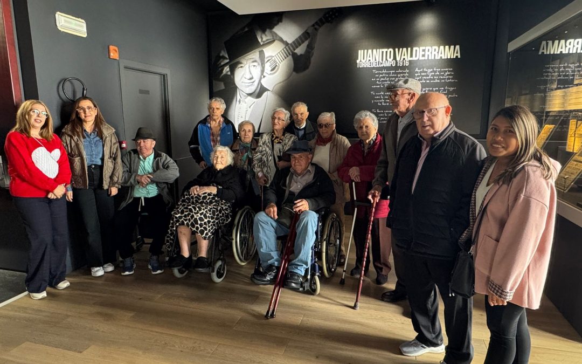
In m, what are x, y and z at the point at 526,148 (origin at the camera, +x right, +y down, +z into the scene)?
(0.92, -0.13, 1.45)

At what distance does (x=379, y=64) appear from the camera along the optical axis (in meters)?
4.90

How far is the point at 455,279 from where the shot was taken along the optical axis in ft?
5.40

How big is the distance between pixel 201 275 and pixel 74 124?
5.42 feet

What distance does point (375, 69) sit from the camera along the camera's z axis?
4.93 meters

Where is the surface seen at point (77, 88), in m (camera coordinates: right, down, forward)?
(-1.90, -0.83, 3.28)

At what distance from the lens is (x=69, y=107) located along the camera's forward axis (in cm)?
322

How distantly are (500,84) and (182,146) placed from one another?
4.17 meters

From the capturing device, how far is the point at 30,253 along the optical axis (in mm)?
2725

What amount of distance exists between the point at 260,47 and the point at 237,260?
336 cm

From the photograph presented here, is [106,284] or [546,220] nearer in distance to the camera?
[546,220]

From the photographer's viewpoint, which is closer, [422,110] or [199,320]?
[422,110]

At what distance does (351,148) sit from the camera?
3025 millimetres

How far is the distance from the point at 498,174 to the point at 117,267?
3197 mm

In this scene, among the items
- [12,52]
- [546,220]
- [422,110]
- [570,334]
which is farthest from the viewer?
[12,52]

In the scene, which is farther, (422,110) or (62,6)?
(62,6)

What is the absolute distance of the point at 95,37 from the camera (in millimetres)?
3455

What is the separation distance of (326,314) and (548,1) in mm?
4407

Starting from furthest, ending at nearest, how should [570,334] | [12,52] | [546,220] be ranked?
[12,52] → [570,334] → [546,220]

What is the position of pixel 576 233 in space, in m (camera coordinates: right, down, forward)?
(1.87, 0.34, 2.41)

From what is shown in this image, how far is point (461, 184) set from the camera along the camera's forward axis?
1687mm

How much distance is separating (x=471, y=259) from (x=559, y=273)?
61.5 inches

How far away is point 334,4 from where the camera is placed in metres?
4.50
